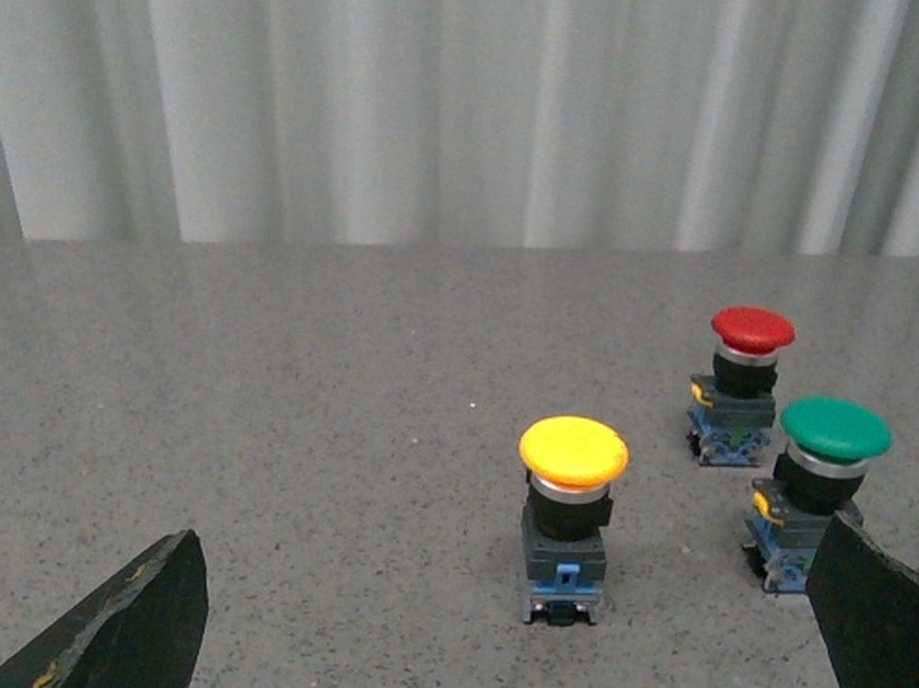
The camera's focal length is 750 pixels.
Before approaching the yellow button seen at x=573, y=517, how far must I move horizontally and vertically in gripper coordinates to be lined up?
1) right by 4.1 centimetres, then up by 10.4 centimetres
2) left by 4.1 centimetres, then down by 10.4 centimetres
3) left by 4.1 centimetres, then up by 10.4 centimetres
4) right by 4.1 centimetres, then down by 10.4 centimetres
4

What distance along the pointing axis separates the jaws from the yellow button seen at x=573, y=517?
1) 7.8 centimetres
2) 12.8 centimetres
2

